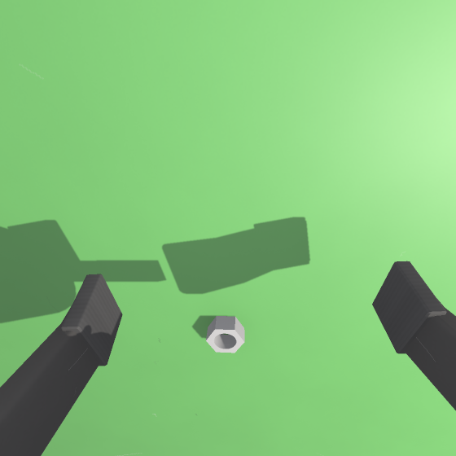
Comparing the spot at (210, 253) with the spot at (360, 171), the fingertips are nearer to the spot at (210, 253).
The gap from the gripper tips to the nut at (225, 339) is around 0.07 m.
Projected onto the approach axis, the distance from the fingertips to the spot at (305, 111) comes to 0.04 m.
